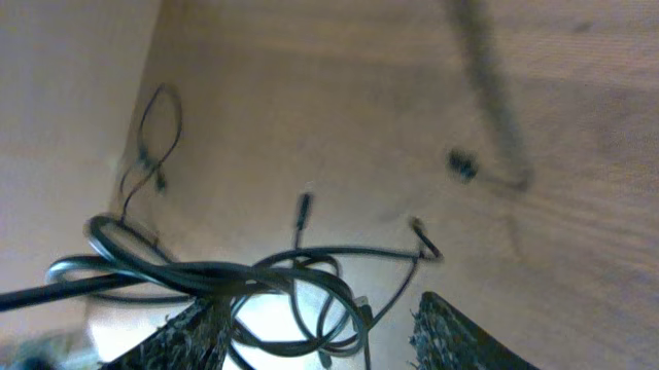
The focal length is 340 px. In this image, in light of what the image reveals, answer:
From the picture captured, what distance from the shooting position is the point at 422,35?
11.89 inches

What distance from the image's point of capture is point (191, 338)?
2.68 inches

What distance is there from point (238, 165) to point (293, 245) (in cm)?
14.7

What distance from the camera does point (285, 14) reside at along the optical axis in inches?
16.75

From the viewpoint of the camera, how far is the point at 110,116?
0.676 metres

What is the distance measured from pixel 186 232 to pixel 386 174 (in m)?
0.353

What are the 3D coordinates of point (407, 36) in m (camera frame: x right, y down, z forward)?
(0.076, -0.139, 0.312)

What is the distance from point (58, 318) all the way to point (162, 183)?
447mm

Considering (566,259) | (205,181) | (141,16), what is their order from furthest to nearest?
1. (141,16)
2. (205,181)
3. (566,259)

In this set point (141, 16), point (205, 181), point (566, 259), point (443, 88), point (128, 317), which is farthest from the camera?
point (141, 16)

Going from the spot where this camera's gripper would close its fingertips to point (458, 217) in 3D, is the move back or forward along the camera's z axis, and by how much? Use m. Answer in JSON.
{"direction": "forward", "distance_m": 0.170}

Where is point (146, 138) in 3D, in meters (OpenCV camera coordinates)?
(-0.350, -0.090, 0.647)

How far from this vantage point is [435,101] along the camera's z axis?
0.288 metres

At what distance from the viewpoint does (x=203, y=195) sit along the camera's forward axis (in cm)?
49.9

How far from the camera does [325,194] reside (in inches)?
13.85

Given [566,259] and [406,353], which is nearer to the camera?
[566,259]

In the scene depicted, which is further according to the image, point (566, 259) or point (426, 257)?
point (426, 257)

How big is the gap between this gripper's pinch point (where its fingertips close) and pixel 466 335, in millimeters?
40

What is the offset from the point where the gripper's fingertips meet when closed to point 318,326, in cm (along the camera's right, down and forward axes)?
(-0.8, 10.9, 24.2)

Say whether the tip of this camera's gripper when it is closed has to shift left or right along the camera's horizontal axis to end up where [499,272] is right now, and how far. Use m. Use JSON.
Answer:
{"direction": "right", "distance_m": 0.127}

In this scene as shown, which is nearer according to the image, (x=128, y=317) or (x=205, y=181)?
(x=205, y=181)

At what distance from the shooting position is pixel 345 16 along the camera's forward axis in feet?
1.189

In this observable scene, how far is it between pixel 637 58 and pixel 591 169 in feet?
0.239

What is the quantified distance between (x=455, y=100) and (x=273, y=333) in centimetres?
30.9

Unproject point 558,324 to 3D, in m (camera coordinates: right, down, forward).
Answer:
(0.152, 0.092, 0.217)

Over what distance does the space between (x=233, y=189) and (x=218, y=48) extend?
23.1cm

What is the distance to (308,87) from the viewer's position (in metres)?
0.386
